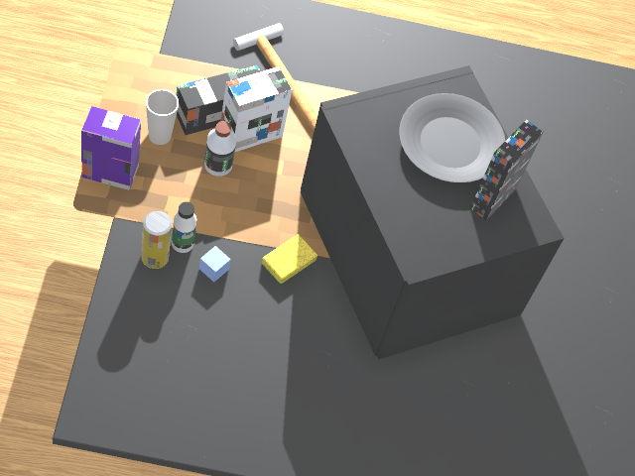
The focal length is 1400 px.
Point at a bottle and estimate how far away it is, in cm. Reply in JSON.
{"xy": [220, 150], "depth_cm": 274.6}
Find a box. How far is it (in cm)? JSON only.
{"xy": [257, 107], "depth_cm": 275.3}
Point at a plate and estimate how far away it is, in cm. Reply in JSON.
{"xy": [450, 137], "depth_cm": 258.0}
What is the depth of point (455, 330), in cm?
268.9
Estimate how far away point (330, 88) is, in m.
2.977
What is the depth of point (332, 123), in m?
2.564
